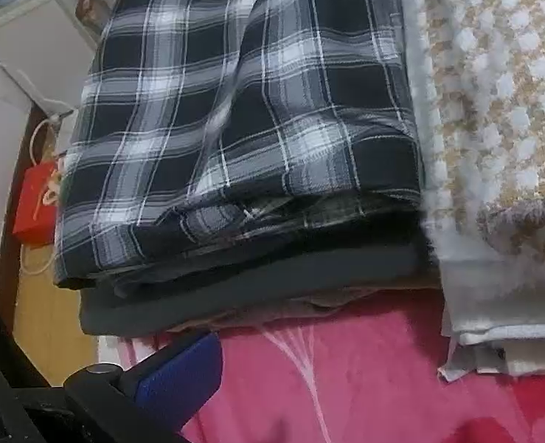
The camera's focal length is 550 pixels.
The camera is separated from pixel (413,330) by 31.1 centimetres.
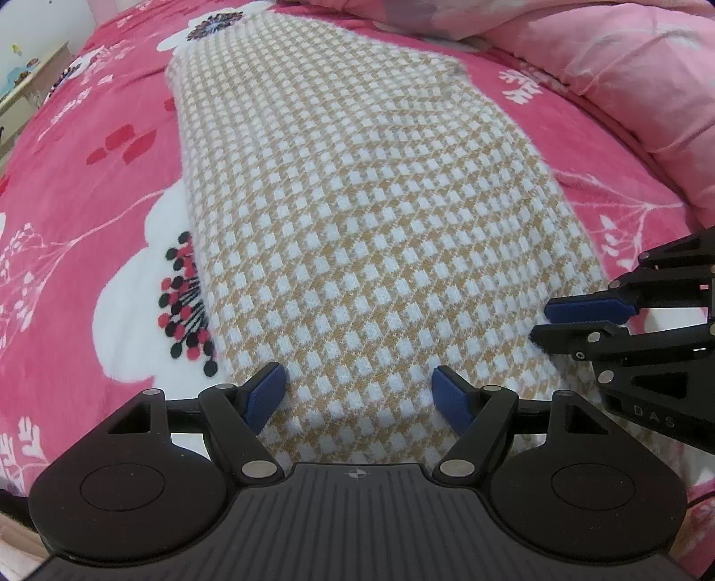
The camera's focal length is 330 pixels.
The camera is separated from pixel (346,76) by 20.9 centimetres.
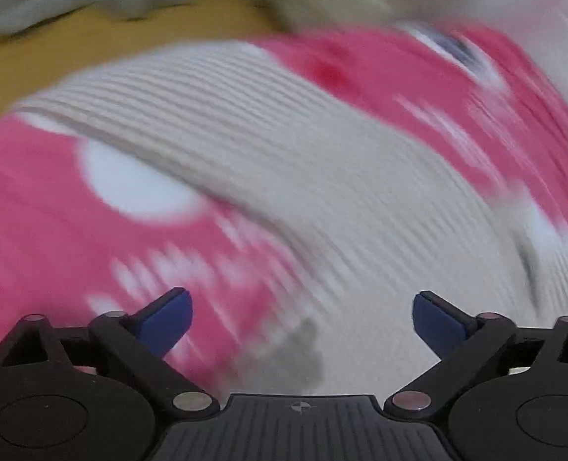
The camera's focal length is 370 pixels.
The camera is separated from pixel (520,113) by 59.5 centimetres.
